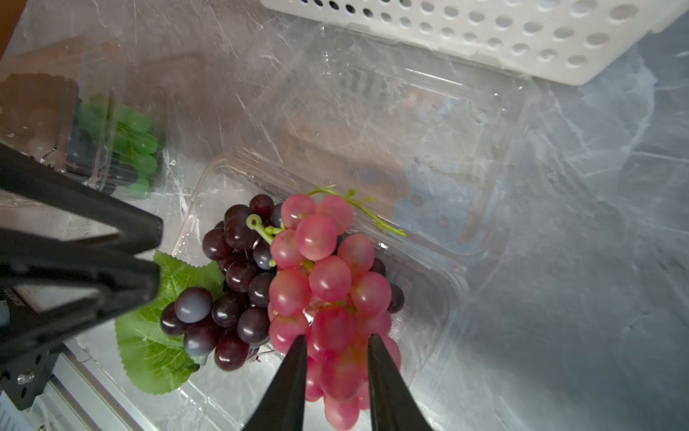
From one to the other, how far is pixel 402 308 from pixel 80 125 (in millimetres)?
277

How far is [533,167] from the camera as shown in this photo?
16.2 centimetres

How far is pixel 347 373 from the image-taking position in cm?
10.5

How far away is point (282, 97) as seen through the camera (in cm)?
22.1

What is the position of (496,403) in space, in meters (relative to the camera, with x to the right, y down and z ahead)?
(0.100, 0.112, 0.150)

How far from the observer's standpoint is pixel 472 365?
15.6cm

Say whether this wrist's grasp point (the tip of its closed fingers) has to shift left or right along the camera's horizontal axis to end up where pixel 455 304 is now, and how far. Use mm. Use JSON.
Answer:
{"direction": "right", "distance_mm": 80}

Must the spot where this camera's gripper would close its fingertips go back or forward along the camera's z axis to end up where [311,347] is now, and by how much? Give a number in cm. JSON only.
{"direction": "forward", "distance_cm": 1.8}

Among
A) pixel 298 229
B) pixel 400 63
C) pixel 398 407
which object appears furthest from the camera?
pixel 400 63

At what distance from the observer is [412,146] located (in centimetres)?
18.5

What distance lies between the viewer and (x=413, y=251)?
175mm

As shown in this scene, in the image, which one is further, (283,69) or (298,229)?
(283,69)

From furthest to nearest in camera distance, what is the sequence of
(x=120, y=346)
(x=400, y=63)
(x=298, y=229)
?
(x=400, y=63)
(x=120, y=346)
(x=298, y=229)

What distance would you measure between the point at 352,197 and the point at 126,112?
22.9cm

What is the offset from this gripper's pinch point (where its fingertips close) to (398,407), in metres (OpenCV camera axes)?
(0.015, -0.004, -0.033)

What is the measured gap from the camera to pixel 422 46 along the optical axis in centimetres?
18.7

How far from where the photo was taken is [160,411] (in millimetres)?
211

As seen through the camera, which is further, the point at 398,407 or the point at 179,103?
the point at 179,103

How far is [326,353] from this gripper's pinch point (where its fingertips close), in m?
0.019

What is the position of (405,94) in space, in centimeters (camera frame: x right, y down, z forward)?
(5.4, -8.6, 19.1)

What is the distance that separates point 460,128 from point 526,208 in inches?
2.66

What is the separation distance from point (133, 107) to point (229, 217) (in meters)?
0.236

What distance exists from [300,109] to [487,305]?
20.1 centimetres

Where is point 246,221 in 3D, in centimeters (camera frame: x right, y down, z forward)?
(-5.2, 0.6, 14.0)

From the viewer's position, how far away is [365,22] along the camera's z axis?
0.617 feet

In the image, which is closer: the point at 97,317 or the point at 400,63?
the point at 97,317

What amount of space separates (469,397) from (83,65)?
0.367 metres
